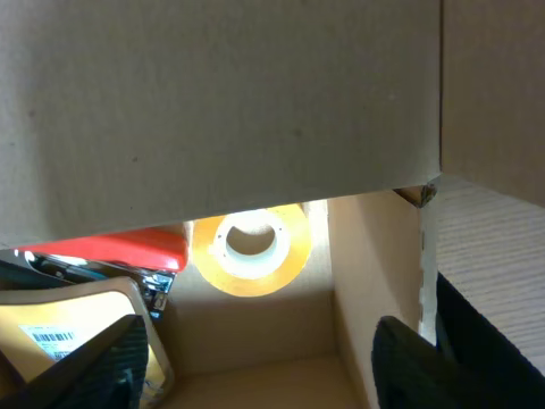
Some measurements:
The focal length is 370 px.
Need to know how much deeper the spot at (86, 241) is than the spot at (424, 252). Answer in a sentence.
Along the optical axis, the spot at (86, 241) is offset behind the spot at (424, 252) by 2.7 inches.
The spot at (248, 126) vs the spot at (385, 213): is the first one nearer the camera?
Yes
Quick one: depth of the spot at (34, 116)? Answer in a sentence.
The spot at (34, 116) is at a depth of 2.7 inches.
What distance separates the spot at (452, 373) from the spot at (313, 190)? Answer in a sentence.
Going straight from the spot at (452, 373) to the spot at (313, 190) covers 1.7 inches.
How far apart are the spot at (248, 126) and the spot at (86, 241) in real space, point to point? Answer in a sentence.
As the crow flies, the spot at (248, 126) to the spot at (86, 241) is 4.7 inches.
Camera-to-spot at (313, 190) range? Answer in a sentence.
Seen from the camera, the spot at (313, 190) lies at a depth of 3.1 inches.
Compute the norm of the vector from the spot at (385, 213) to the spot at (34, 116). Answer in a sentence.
The actual distance between the spot at (385, 213) and the spot at (34, 116) is close to 3.6 inches.
